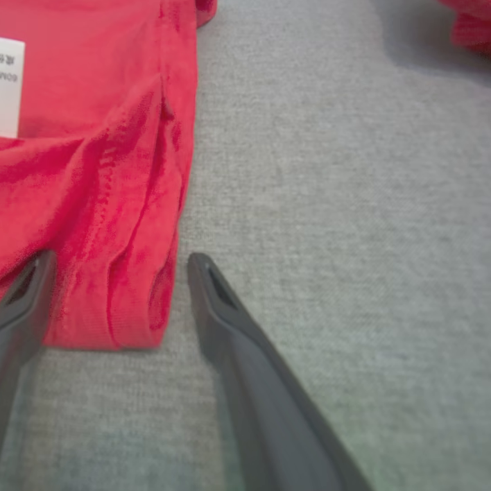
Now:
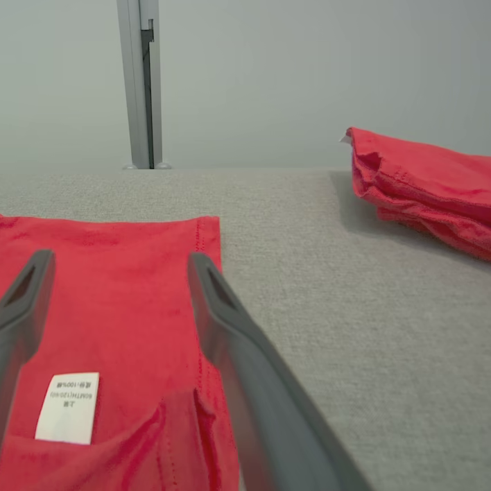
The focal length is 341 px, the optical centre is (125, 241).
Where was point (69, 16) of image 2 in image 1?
out of view
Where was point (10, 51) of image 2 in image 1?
out of view
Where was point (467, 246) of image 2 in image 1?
out of view
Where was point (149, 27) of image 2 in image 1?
out of view
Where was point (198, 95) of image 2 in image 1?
out of view
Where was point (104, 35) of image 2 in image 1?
out of view
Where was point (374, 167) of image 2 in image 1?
out of view
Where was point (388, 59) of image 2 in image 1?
out of view
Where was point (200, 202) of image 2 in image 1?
hidden
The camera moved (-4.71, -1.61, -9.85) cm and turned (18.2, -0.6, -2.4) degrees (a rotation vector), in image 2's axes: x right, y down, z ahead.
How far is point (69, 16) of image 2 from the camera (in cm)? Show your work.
Match in image 1: out of view, so can't triangulate
Depth by eye ≈ 58.1 cm
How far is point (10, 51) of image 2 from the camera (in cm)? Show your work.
Match in image 1: out of view, so can't triangulate
Depth by eye ≈ 63.3 cm
